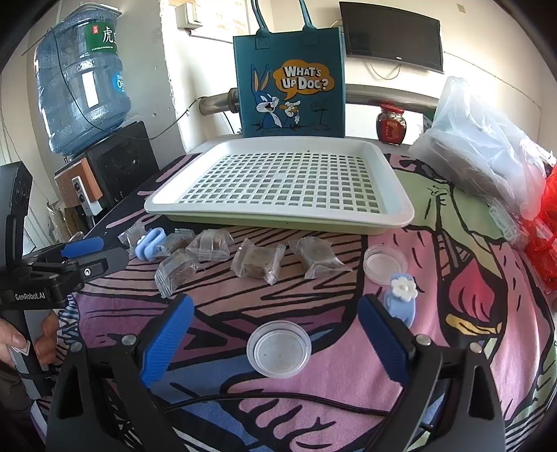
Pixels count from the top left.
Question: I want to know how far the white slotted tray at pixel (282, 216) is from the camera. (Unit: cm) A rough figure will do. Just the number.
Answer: 19

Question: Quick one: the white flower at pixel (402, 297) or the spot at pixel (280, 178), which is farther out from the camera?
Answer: spot at pixel (280, 178)

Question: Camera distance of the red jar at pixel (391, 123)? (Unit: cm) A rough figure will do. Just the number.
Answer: 42

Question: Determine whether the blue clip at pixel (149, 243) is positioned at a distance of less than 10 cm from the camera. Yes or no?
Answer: no

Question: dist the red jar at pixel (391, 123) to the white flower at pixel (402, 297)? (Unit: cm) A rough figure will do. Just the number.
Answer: 47

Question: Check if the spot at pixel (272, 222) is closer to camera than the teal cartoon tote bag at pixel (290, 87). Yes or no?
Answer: yes

